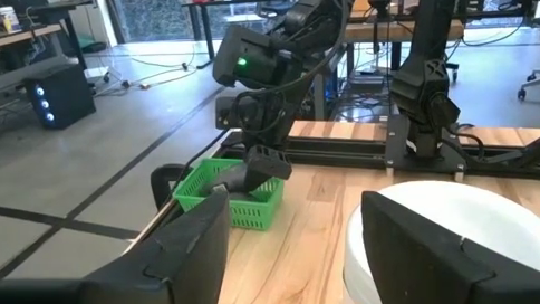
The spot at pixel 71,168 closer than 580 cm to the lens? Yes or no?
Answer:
Yes
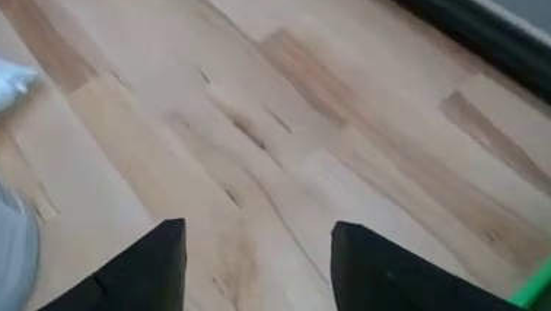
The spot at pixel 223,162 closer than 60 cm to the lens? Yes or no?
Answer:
Yes
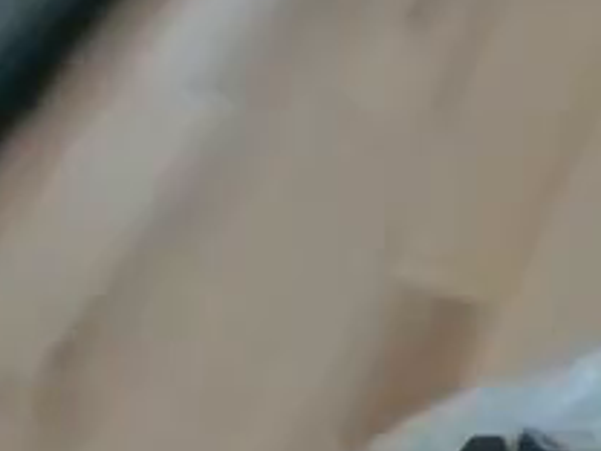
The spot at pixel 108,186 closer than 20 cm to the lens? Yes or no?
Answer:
No
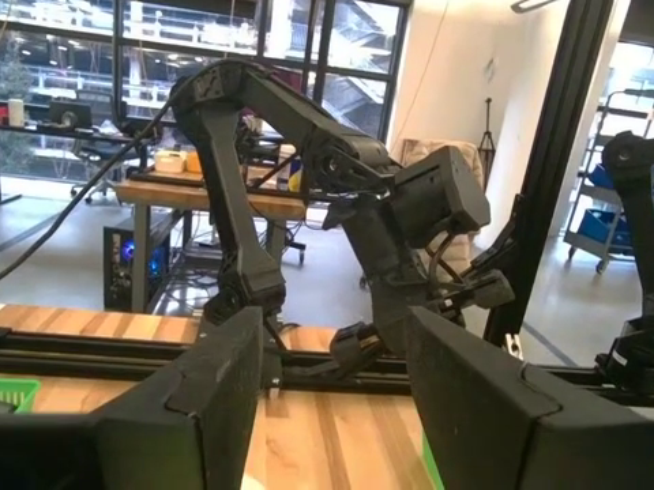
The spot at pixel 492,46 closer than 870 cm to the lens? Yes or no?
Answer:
Yes
